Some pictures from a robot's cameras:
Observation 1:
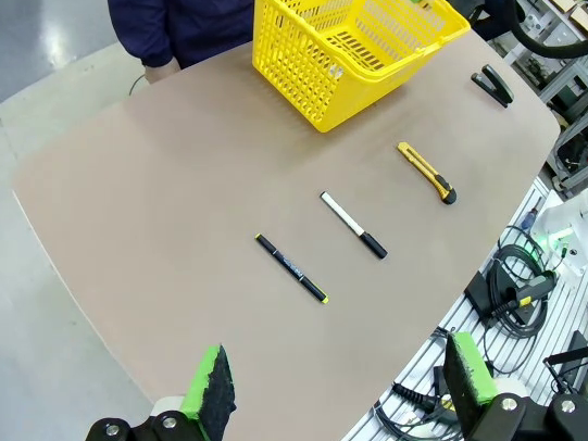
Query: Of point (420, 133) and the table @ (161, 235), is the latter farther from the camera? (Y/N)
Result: N
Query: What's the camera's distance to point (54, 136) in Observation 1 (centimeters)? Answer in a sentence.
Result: The camera sees point (54, 136) in Observation 1 at a depth of 144.9 cm.
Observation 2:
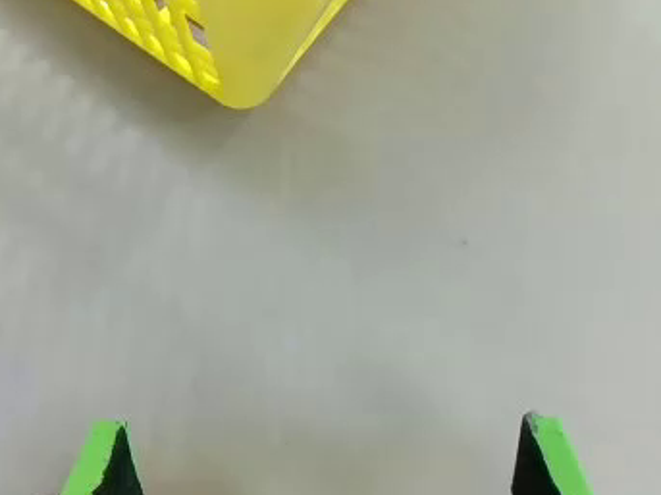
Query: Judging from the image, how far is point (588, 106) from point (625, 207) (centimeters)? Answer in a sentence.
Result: Measured in 3D, the distance from point (588, 106) to point (625, 207) is 4.6 cm.
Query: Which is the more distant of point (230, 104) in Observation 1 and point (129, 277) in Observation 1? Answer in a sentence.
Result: Checking point (230, 104) in Observation 1 against point (129, 277) in Observation 1, the farther from the camera turns out to be point (230, 104) in Observation 1.
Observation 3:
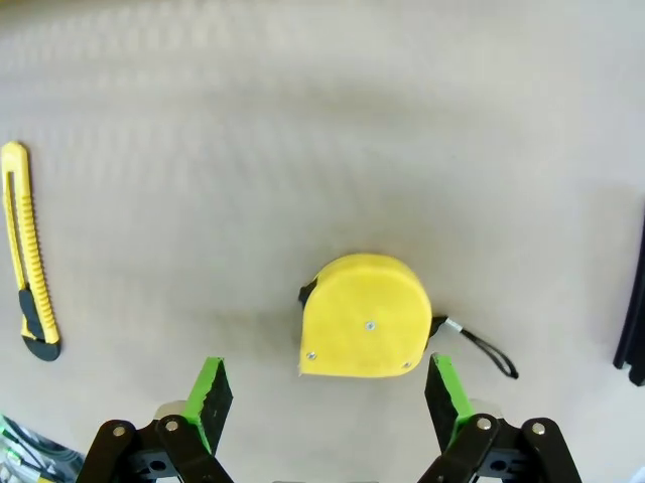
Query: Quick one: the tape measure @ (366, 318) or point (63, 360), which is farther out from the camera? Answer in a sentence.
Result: Given point (63, 360) and the tape measure @ (366, 318), the farther one from the lens is point (63, 360).
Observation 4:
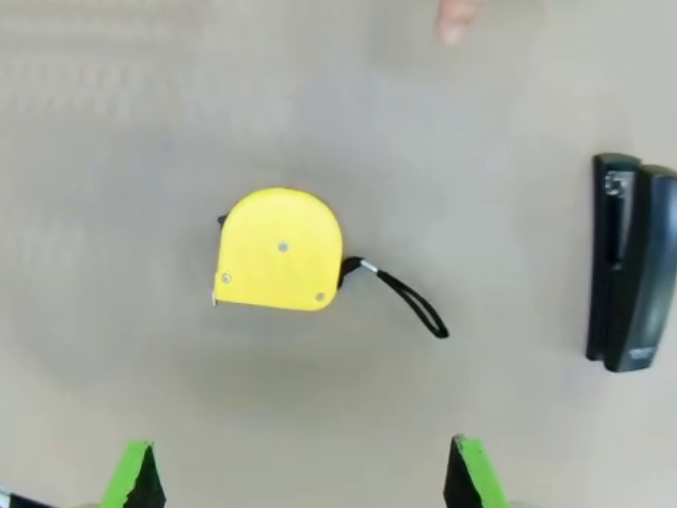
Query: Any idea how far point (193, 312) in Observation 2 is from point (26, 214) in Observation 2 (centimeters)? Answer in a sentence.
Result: The actual distance between point (193, 312) in Observation 2 and point (26, 214) in Observation 2 is close to 7.4 cm.
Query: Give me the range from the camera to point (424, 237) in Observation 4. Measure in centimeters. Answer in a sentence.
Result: Point (424, 237) in Observation 4 sits 27.3 cm from the camera.
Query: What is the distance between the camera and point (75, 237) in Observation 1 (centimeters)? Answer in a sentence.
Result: The distance from the camera to point (75, 237) in Observation 1 is 47.6 cm.
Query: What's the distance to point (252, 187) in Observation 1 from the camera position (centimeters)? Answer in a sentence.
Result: As far as I can tell, point (252, 187) in Observation 1 is 57.8 cm from the camera.
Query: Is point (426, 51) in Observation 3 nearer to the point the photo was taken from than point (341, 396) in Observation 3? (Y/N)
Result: Y
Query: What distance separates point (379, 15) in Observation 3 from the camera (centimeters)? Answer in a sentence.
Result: The photo places point (379, 15) in Observation 3 at a depth of 13.3 cm.
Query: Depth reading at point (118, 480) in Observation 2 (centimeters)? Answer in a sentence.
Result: Measured from the camera, point (118, 480) in Observation 2 is 12.1 cm away.
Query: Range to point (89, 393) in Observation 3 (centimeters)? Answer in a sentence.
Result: The scene depth at point (89, 393) in Observation 3 is 21.1 cm.
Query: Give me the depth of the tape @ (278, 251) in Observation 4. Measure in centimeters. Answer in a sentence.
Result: The distance between the lens and the tape @ (278, 251) in Observation 4 is 24.5 cm.
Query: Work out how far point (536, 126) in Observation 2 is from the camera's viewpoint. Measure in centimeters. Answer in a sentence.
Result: The estimated depth of point (536, 126) in Observation 2 from the camera is 28.1 cm.
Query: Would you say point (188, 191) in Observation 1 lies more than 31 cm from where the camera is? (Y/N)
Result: Y
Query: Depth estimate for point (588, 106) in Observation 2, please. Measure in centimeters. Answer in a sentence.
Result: The photo places point (588, 106) in Observation 2 at a depth of 28.7 cm.
